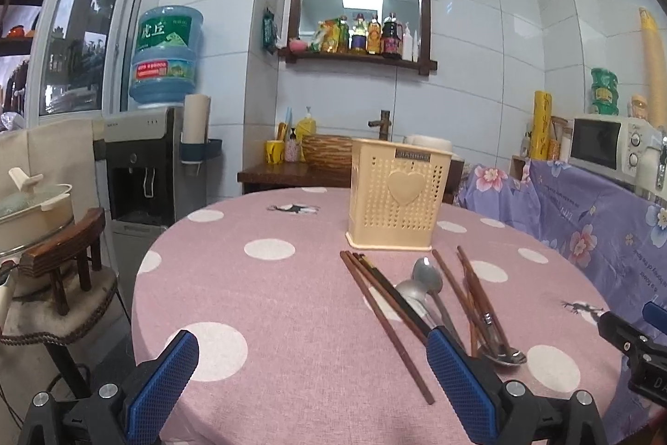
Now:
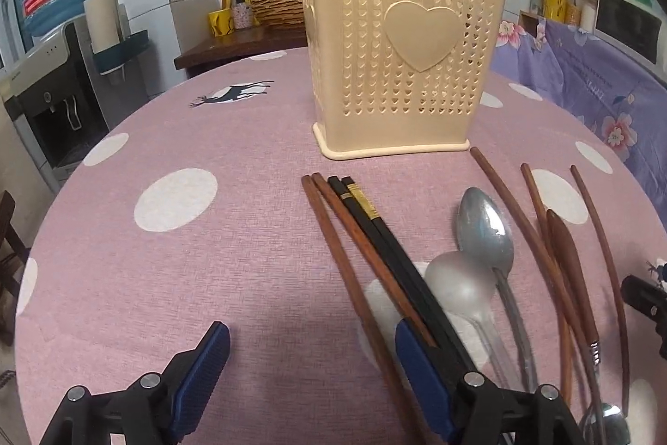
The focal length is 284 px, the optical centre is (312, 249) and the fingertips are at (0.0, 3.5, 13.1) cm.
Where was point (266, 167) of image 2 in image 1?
[321, 246]
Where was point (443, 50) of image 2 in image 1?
[414, 194]
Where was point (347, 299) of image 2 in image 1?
[360, 291]
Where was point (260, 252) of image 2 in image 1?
[320, 273]
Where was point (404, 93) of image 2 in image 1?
[394, 216]
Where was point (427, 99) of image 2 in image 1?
[406, 220]
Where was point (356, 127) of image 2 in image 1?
[369, 233]
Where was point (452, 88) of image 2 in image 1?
[419, 214]
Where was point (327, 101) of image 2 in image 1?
[356, 217]
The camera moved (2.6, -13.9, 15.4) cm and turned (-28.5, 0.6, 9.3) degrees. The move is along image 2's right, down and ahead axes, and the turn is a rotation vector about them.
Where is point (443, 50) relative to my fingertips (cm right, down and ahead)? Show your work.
In image 1: (414, 194)
Lens distortion: too large to triangulate
Estimated depth ≈ 13.9 cm
Right of the camera ≈ 8.7 cm
Down from the camera ≈ -13.2 cm
From the fingertips = (right, down, depth) − fingertips = (8.7, -13.2, 13.9) − (0.0, 3.5, 13.1) = (8.7, -16.7, 0.8) cm
Between the fingers? no
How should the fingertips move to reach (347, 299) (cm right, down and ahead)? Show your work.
In image 1: (360, 291)
Lens distortion: small
Corrected for the turn = (360, 291) rotated by (28.5, -0.6, -9.3) degrees = (354, 137)
Disparity in y = 137 − 299 = -162 px
Pixels from centre = 137 − 249 = -112 px
Depth = (focal length × move down − pixels from centre × move ahead) / disparity = (284 × (-13.9) − (-112) × 15.4) / (-162) = (-3947.6 − (-1724.8)) / (-162) = -2222.8 / (-162) = 13.7 cm
Right of the camera = (x − centre x) × depth / focal length = (347 − 312) × 13.7 / 284 = 1.7 cm
Down from the camera = (y − centre y) × depth / focal length = (299 − 249) × 13.7 / 284 = 2.4 cm
From the fingertips = (right, down, depth) − fingertips = (1.7, 2.4, 13.7) − (0.0, 3.5, 13.1) = (1.7, -1.1, 0.6) cm
Between the fingers? maybe
